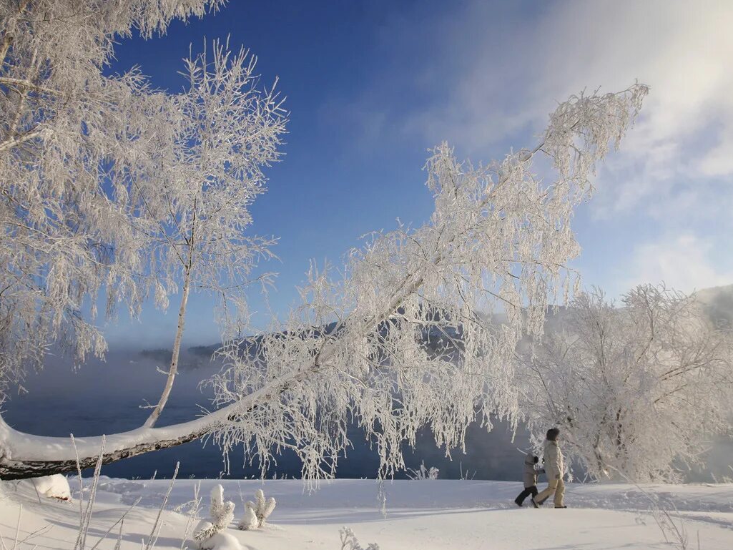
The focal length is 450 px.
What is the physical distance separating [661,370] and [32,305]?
1501 centimetres

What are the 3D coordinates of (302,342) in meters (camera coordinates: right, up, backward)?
(-0.70, -0.74, -4.91)

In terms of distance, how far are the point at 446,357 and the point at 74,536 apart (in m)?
3.81

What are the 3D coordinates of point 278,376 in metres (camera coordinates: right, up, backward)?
(-1.00, -1.15, -5.03)

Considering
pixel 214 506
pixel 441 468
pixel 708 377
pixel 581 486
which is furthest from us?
pixel 441 468

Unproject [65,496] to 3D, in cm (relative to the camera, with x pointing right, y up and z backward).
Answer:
(-333, -245, -481)

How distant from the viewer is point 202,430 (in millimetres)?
4959

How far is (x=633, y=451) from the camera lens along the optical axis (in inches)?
500

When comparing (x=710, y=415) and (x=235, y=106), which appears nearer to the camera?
(x=235, y=106)

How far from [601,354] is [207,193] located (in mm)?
12736

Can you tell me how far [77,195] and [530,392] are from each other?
1368 centimetres

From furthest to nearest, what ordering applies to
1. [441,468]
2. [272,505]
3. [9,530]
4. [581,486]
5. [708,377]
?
[441,468] → [708,377] → [581,486] → [272,505] → [9,530]

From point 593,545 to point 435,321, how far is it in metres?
3.07

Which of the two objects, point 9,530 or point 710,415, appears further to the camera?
point 710,415

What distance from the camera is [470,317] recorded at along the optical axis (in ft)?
15.8

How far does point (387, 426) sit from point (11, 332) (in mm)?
4801

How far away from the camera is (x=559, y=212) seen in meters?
4.67

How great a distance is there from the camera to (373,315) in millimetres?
4757

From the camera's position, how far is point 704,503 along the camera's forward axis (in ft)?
26.7

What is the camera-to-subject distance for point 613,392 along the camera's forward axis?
12.9 metres

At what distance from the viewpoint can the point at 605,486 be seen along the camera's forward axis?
9.88 meters

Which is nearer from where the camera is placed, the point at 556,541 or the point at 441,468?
the point at 556,541

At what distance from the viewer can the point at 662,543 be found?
5.29 m
